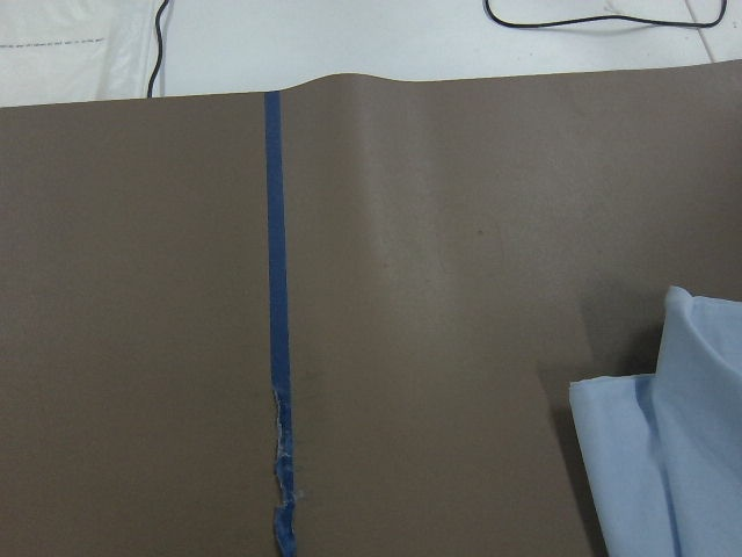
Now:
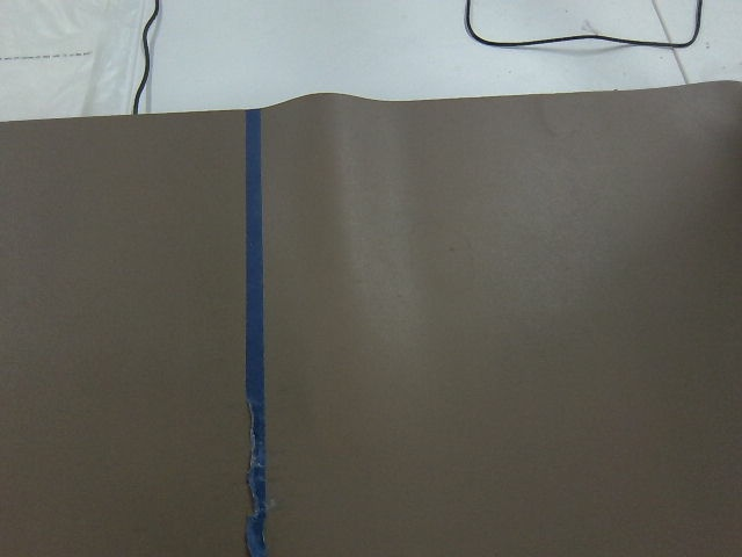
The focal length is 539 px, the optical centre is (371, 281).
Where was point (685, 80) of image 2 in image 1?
[711, 60]
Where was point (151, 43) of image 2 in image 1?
[163, 28]
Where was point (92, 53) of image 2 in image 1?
[104, 40]
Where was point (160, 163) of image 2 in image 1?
[178, 146]
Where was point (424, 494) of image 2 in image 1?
[457, 485]
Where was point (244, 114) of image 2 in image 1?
[262, 96]
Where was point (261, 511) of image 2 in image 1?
[289, 501]
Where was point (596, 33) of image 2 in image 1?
[619, 13]
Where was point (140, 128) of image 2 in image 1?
[157, 111]
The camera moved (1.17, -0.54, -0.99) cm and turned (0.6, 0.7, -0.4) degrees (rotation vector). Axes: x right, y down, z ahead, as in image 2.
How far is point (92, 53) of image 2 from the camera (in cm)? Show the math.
In image 1: (104, 40)
Lens distortion: small
With the camera's turn undone = (104, 40) rotated by (-0.6, -0.7, 0.4) degrees = (99, 43)
Parallax in y = 43 - 53 = -10 px
Pixels from centre = 43 - 281 = -238 px
Depth = (focal length * move down - pixels from centre * move ahead) / parallax = (539 * (-0.54) - (-238) * (-0.99)) / (-10) = (-291.06 - 235.62) / (-10) = -526.68 / (-10) = 52.7 cm
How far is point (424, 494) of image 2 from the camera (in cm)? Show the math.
In image 1: (457, 485)
Lens distortion: small
With the camera's turn undone = (457, 485) rotated by (-0.6, -0.7, 0.4) degrees = (449, 492)
Parallax in x = 449 - 424 = 25 px
Pixels from centre = 449 - 371 = 78 px
Depth = (focal length * move right - pixels from centre * move ahead) / parallax = (539 * 1.17 - 78 * (-0.99)) / 25 = (630.63 - (-77.22)) / 25 = 707.85 / 25 = 28.3 cm
